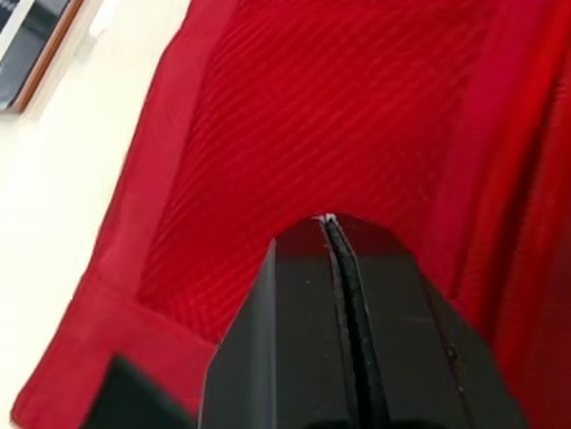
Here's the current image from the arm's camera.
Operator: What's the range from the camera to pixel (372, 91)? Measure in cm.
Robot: 12.7
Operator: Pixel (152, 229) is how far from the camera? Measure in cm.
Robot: 16.7
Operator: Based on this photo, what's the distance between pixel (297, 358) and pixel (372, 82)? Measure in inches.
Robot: 3.1
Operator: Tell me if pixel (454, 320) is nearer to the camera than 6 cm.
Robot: no
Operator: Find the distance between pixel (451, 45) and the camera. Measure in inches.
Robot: 4.7
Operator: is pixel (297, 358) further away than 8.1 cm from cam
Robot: no
